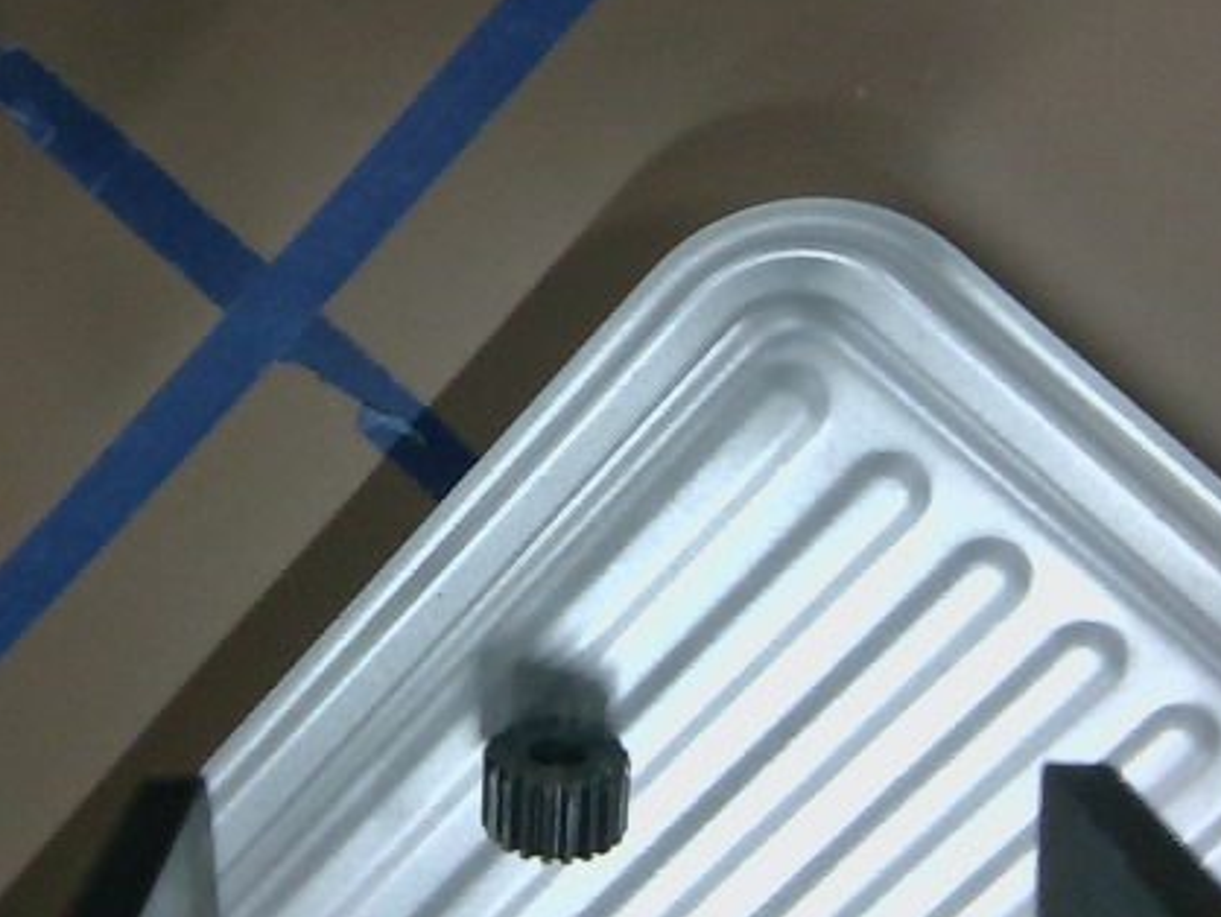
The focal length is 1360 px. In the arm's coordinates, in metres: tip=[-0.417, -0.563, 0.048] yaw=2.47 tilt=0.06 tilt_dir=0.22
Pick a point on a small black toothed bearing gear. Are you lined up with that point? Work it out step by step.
Small black toothed bearing gear: pixel (553, 766)
Where the gripper would land: (607, 650)
Error right in the picture ~ -0.008 m
Error up in the picture ~ -0.014 m
Picture right, in the arm's axes = (cos(yaw), sin(yaw)) = (cos(2.47), sin(2.47)) = (-0.783, 0.622)
Picture up, in the arm's axes = (-sin(yaw), cos(yaw)) = (-0.622, -0.783)
Move = error right * picture right + error up * picture up = -0.008 * (-0.783, 0.622) + (-0.014) * (-0.622, -0.783) = (0.015, 0.006) m
Target = tip + move = (-0.417, -0.563) + (0.015, 0.006) = (-0.402, -0.557) m
Length of the move = sqrt(0.015**2 + 0.006**2) = 0.016 m
Lined up (within 0.02 m)? 0.016 < 0.02, so yes
